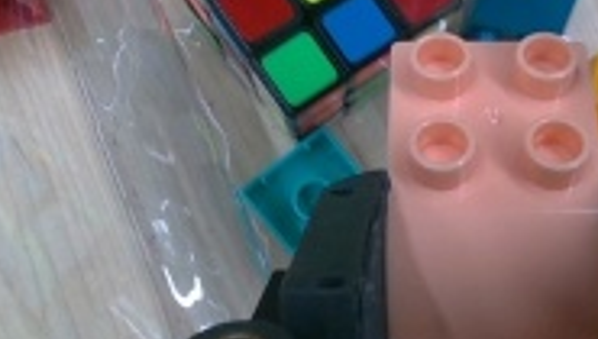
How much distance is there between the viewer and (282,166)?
0.695 ft

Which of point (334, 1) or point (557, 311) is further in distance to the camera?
point (334, 1)

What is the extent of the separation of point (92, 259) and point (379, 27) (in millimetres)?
116

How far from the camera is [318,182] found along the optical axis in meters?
0.212

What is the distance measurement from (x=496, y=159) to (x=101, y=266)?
16.9 centimetres

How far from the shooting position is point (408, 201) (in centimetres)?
8.6

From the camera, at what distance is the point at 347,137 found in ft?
0.773

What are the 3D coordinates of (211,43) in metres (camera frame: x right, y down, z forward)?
(-0.027, -0.041, 0.237)

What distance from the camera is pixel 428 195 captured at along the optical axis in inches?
3.36

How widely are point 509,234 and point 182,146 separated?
0.165 m

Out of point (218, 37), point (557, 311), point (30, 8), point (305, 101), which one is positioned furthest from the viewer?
point (30, 8)

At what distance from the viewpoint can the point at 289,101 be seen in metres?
0.178

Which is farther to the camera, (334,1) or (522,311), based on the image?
(334,1)

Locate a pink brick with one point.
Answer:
(499, 214)

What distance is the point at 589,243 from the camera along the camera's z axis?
0.261 ft

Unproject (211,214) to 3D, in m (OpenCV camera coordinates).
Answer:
(-0.026, 0.014, 0.232)

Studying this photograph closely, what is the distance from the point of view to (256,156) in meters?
0.234
